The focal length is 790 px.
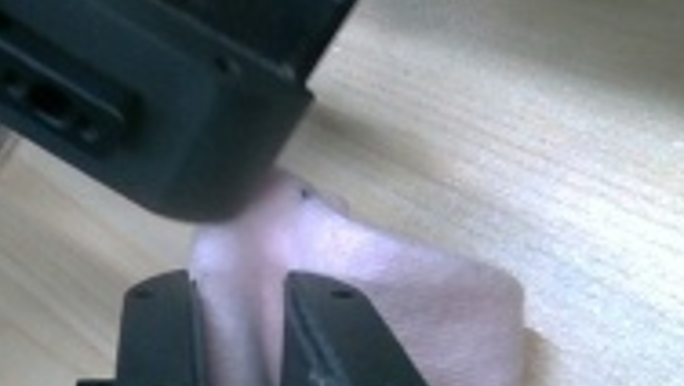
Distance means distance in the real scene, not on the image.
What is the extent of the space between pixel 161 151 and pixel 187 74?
0.011 metres

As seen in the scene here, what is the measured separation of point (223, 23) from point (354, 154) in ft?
0.119

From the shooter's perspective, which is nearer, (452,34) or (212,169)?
(212,169)

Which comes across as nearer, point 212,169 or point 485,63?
point 212,169

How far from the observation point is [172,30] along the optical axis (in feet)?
0.312

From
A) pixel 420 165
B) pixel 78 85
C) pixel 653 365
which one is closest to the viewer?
pixel 78 85

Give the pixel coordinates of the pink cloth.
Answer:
(434,333)

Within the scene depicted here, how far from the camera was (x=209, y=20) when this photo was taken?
13.2 centimetres

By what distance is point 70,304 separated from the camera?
16.2 centimetres

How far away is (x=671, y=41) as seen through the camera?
14.0 cm

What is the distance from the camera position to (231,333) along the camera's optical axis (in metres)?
0.092

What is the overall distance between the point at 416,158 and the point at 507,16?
0.030 m

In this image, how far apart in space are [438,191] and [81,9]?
73mm

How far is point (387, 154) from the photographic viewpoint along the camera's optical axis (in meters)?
0.150

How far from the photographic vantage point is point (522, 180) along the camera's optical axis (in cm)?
13.8

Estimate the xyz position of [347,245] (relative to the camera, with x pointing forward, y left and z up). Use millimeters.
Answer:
(102, 0, -7)

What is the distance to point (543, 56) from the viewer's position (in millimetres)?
147

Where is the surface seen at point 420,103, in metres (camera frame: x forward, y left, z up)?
(0.152, -0.013, 0.016)
